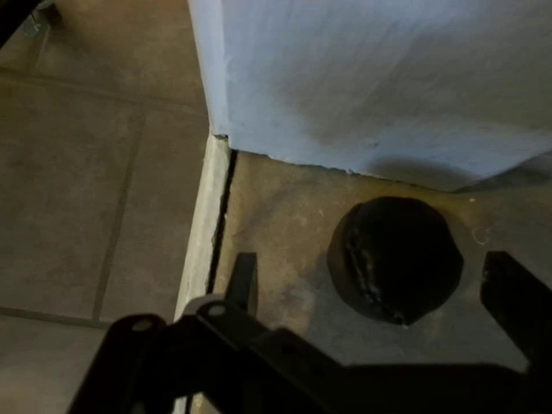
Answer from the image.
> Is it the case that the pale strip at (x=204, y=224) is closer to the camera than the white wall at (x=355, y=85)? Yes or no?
no
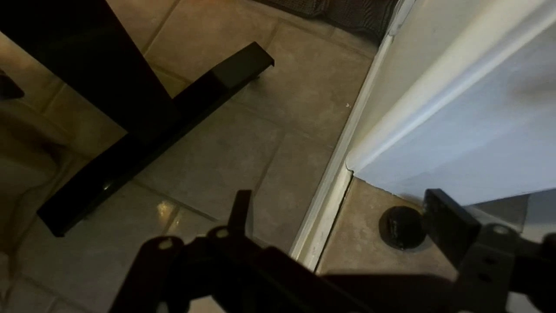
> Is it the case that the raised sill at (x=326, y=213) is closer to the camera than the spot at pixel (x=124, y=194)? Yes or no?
yes
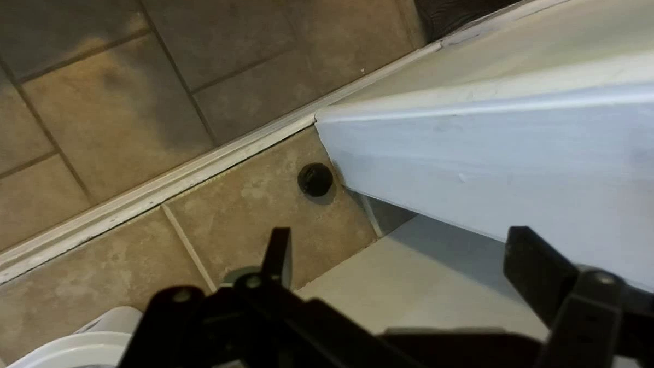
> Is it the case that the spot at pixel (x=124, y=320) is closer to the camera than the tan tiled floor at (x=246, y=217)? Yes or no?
yes
